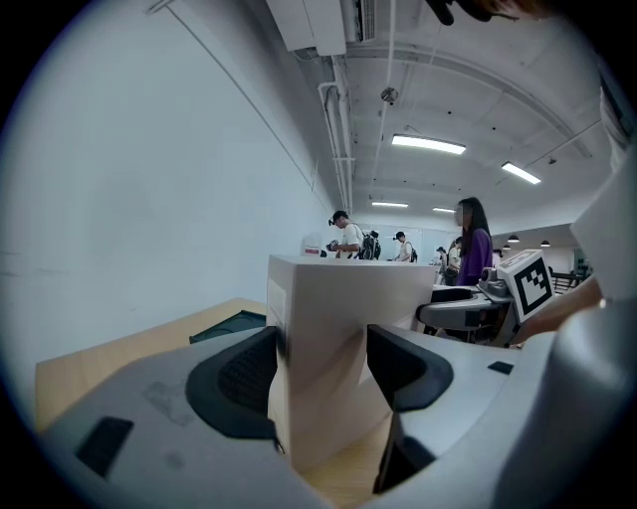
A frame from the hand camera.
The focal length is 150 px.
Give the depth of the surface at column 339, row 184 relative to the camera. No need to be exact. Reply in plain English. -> The camera is 11 feet from the surface at column 339, row 184.
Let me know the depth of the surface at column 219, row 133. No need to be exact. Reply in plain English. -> Around 2 feet.
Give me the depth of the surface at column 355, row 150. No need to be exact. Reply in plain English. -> About 11 feet.
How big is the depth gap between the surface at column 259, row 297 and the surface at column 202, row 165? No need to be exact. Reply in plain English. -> 2 feet farther.
